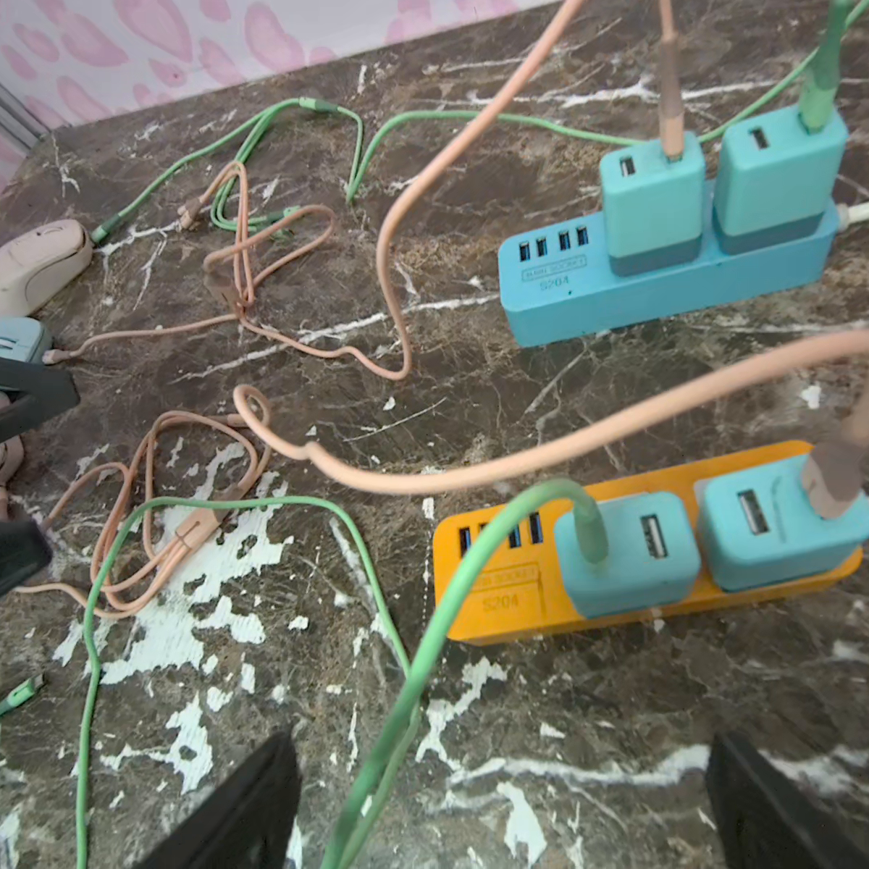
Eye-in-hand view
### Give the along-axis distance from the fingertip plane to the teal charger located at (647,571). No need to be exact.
5 centimeters.

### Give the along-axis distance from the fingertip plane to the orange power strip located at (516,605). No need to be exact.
8 centimeters.

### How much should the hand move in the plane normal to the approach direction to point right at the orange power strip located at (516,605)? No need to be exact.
Right: 1 centimeter, down: 5 centimeters.

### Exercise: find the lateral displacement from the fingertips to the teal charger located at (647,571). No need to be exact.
Right: 4 centimeters.

